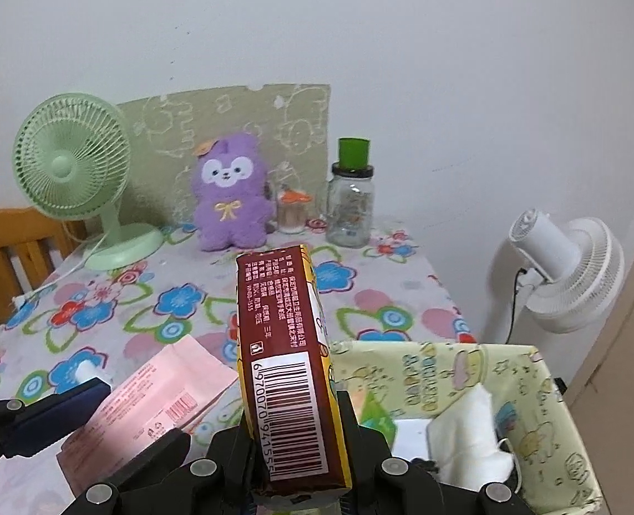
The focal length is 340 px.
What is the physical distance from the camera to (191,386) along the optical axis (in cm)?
12.6

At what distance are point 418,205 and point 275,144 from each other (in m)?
0.330

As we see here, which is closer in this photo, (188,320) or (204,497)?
(204,497)

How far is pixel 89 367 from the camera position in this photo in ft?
1.006

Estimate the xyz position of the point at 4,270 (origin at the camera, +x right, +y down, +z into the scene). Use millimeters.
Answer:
(-859, -14, 653)

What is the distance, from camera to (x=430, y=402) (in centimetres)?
26.0

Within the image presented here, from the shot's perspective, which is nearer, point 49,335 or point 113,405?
point 113,405

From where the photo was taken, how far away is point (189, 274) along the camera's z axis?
1.688 feet

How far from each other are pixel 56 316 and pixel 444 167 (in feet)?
2.572

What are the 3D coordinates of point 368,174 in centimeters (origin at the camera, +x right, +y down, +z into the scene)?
(8.5, -13.8, 55.0)

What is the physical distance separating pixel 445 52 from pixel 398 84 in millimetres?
133

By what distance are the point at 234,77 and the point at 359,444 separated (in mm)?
663

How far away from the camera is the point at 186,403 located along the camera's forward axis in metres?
0.120

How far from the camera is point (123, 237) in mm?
596

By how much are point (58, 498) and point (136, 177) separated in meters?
0.626

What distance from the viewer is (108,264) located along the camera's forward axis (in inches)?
21.01

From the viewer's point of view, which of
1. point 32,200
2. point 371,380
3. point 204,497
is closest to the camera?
point 204,497

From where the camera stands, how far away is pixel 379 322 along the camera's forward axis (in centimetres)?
42.1

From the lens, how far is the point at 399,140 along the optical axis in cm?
66.4

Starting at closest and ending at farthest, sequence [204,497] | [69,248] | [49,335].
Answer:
1. [204,497]
2. [49,335]
3. [69,248]

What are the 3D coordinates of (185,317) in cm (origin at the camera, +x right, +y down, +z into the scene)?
(-17.2, 7.5, 42.0)

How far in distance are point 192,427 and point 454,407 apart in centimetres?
20.2

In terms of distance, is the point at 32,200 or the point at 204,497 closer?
the point at 204,497
